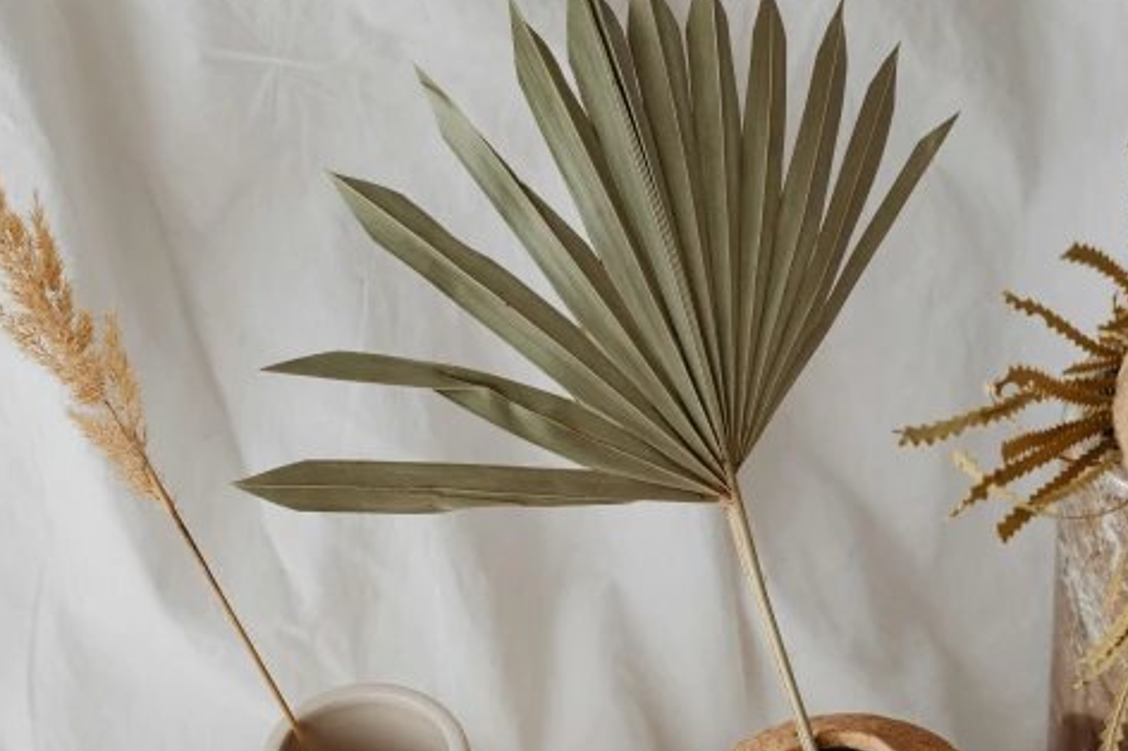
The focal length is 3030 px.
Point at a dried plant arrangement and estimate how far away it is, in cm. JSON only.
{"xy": [641, 273], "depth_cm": 107.8}
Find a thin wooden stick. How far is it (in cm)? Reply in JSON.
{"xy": [782, 654], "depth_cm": 111.1}
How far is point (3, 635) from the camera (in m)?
1.31
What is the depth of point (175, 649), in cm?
131.0
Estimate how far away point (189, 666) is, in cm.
131.5
